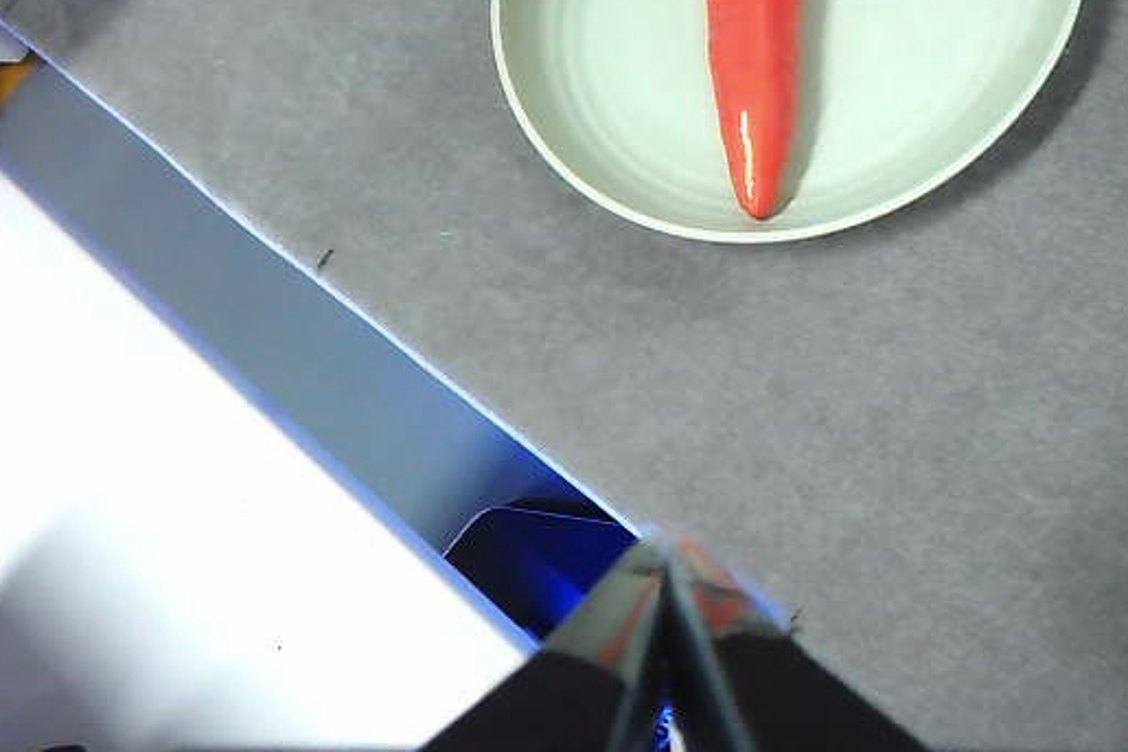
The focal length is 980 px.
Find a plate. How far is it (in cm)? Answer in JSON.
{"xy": [936, 44], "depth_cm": 33.2}
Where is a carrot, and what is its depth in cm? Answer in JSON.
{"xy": [752, 1], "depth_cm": 33.0}
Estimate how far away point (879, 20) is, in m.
0.340
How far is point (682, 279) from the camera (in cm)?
33.7
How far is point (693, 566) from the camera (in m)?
0.118
